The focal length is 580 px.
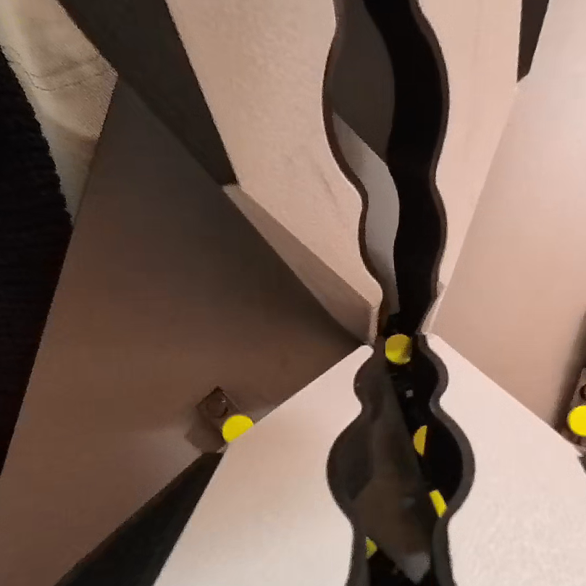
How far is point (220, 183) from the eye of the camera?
10.8cm

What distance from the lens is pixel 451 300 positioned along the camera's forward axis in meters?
0.161

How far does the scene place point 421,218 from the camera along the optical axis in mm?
132

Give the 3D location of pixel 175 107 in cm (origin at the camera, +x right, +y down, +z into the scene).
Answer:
(-1.6, -2.7, 10.0)

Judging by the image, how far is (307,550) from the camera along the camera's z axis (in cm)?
7.4

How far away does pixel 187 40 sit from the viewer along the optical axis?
97mm

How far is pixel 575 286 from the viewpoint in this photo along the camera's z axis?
0.157 m

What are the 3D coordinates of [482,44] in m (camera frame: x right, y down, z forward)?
(0.037, -0.045, 0.112)

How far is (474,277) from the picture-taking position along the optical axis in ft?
0.530

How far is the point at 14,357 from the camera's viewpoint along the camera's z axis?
17.7 cm

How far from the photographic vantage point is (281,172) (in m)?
0.111
